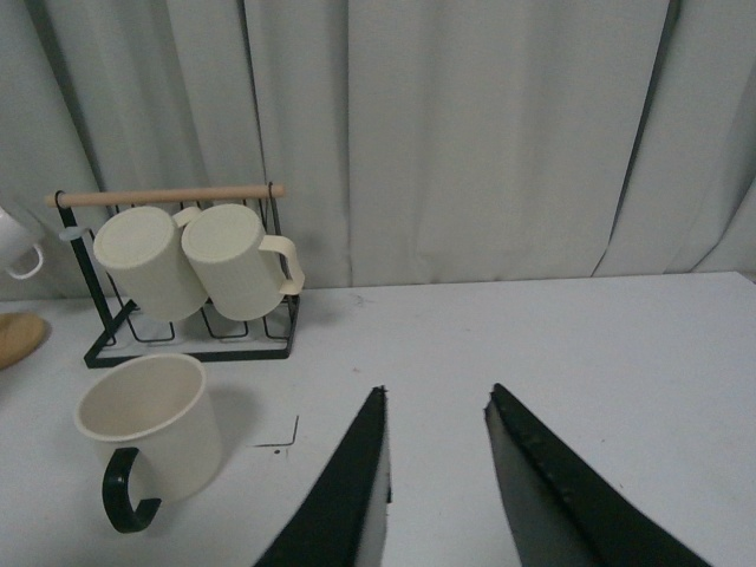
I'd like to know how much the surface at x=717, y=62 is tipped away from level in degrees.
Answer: 84 degrees
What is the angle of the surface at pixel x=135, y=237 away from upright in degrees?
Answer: 60 degrees
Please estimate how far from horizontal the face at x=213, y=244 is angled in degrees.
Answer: 28 degrees
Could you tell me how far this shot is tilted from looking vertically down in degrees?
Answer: 60 degrees
